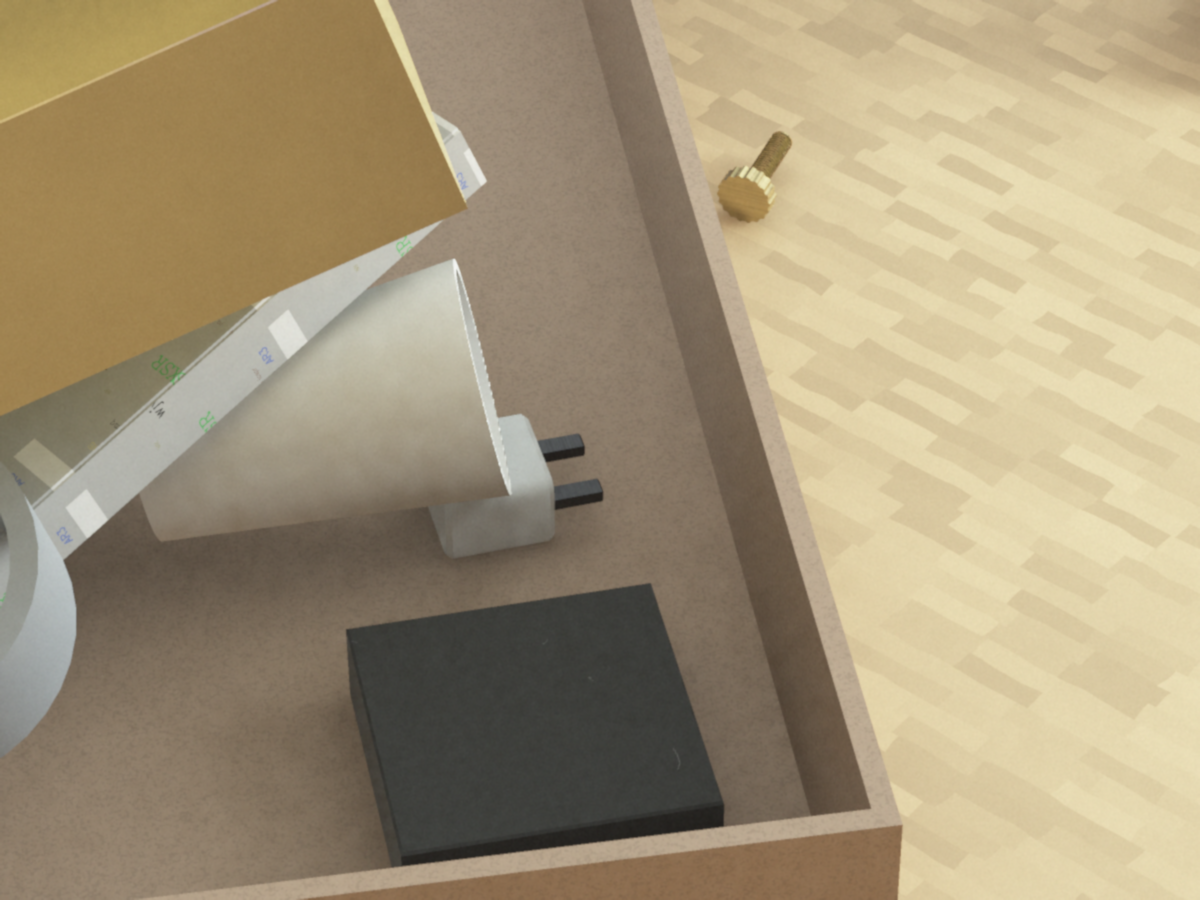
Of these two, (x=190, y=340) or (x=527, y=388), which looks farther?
(x=527, y=388)

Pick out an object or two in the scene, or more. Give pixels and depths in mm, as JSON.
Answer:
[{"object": "bolt", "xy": [754, 182], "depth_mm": 1310}, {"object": "cup", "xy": [350, 423], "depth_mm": 1131}]

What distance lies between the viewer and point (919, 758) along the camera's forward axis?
3.712ft

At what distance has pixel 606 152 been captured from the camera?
1348 millimetres

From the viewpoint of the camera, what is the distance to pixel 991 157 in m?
1.35

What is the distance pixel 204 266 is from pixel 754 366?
0.687ft

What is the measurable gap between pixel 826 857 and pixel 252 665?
221mm

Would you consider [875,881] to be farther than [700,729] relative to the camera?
No

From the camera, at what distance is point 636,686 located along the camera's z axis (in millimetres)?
1111

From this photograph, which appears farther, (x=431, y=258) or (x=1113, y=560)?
(x=431, y=258)

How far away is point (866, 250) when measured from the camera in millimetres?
1311

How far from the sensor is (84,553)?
3.920 feet

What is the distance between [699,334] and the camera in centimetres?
122.1

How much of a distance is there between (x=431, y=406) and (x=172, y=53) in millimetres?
181

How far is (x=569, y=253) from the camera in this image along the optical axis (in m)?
1.30

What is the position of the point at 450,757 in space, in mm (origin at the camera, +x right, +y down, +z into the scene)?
(-42, 86, 1090)

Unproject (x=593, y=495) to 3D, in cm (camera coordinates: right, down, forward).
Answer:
(-0.2, 1.4, 119.3)

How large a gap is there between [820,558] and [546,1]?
1.284ft
